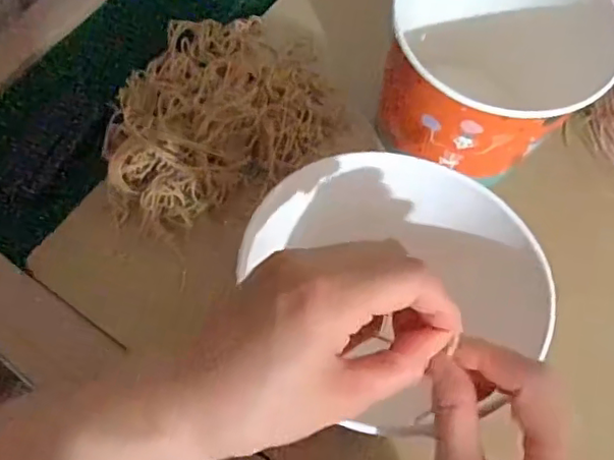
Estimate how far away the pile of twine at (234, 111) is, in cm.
50.2
